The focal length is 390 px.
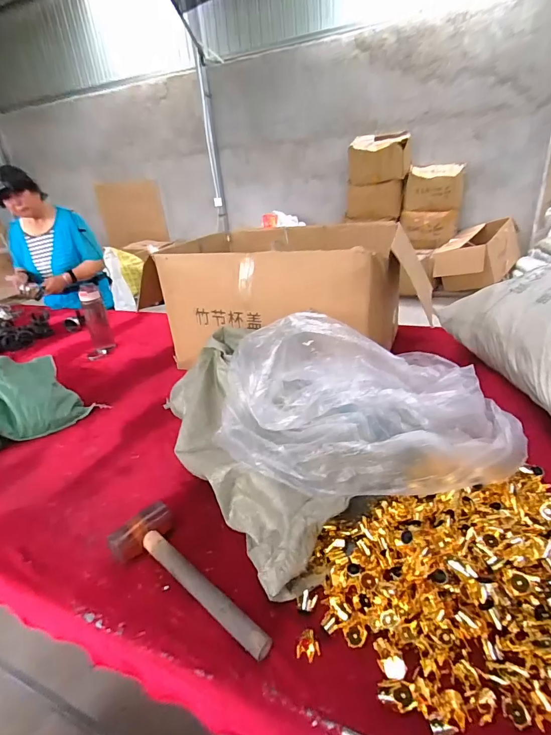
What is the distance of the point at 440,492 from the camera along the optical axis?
66.6cm

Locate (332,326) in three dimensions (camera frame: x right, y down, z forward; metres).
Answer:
(0.109, -0.078, 0.751)

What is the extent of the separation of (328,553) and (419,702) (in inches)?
8.06

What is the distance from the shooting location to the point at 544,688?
43.1 cm

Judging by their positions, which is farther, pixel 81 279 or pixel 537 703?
pixel 81 279

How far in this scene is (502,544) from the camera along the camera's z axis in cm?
55.3

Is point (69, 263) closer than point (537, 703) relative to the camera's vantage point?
No

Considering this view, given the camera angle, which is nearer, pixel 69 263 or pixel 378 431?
pixel 378 431

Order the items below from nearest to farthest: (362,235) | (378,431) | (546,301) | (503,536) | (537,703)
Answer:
(537,703) < (503,536) < (378,431) < (546,301) < (362,235)

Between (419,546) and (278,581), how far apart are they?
0.205 meters

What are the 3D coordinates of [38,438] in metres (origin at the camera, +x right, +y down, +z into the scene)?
(-0.612, 0.183, 1.018)

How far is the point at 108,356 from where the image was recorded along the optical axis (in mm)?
1497

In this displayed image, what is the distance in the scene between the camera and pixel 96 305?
1.500 meters

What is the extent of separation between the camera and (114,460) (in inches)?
33.68

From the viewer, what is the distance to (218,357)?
962mm

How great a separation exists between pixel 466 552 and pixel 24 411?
3.349ft

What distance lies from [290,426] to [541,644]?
0.445 meters

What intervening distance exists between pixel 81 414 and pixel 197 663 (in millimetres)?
786

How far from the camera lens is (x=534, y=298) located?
0.910 metres

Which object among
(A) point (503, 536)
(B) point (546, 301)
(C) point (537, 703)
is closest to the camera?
(C) point (537, 703)

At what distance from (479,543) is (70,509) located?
0.690 meters

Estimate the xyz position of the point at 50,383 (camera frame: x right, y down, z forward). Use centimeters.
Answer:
(-62.6, 4.5, 109.9)

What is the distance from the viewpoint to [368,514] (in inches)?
25.55
